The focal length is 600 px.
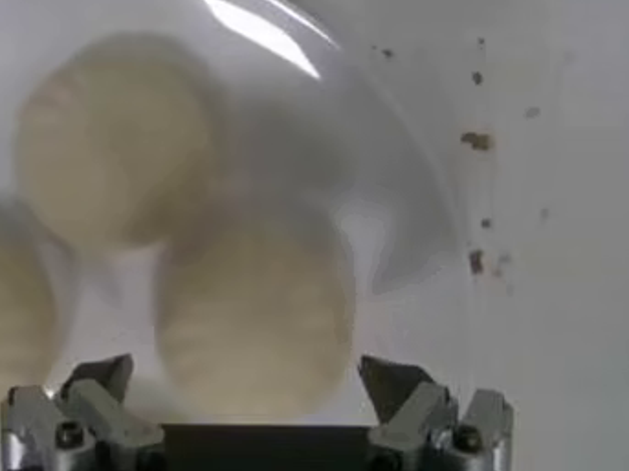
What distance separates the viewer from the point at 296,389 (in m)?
0.271

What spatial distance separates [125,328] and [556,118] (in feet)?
0.715

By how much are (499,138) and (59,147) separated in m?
0.197

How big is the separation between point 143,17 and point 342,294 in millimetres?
143

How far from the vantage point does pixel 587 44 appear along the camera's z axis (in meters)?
0.300

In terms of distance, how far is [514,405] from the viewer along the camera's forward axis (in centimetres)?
29.3

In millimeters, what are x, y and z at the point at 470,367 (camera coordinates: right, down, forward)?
(67, 58, 281)

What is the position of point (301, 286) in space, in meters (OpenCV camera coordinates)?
(-0.006, 0.022, 0.258)

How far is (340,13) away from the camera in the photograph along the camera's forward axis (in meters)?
0.271

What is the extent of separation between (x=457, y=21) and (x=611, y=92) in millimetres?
81

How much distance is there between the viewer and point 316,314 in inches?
10.20

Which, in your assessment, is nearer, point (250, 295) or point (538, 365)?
point (250, 295)

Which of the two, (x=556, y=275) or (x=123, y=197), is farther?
(x=556, y=275)

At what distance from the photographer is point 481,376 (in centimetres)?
28.9

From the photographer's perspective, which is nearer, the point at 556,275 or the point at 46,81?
the point at 46,81

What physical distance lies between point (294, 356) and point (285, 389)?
0.055ft

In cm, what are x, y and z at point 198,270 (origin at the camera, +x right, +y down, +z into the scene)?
(-4.9, 1.5, 24.9)

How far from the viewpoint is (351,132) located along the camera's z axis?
26.3 cm

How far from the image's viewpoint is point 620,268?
1.001 ft

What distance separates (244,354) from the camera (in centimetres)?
26.2
